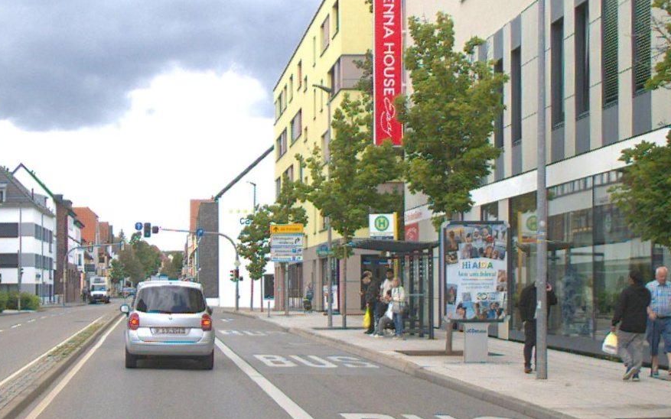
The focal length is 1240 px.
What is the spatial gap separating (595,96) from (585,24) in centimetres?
202

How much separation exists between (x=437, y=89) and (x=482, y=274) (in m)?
4.43

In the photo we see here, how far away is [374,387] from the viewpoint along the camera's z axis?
19372 mm

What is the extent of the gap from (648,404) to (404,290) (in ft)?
55.3

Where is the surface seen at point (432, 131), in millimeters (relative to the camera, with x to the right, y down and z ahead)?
(2020, -1563, 26489)

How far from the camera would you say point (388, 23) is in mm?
44599

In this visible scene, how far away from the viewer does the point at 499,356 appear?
24.8m

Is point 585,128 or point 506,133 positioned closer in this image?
point 585,128

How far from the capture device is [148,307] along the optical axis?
71.4 feet

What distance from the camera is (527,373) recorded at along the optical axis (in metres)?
20.9

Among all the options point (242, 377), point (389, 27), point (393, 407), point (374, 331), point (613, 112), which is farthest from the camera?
point (389, 27)

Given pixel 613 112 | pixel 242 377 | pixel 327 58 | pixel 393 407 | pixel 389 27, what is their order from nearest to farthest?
pixel 393 407 < pixel 242 377 < pixel 613 112 < pixel 389 27 < pixel 327 58

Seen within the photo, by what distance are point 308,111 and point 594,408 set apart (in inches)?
2312

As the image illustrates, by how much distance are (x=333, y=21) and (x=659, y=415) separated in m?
50.2

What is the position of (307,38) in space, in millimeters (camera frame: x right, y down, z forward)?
(-1686, -9657, 74088)

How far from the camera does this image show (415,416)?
49.5 feet

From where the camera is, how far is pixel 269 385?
18974mm

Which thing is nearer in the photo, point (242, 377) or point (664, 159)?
point (664, 159)

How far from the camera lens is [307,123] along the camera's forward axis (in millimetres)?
73840

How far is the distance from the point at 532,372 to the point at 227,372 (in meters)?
5.27

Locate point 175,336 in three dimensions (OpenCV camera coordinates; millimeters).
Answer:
(-2819, 2122, 21598)

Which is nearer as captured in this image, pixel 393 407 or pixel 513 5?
pixel 393 407

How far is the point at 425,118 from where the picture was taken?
1044 inches
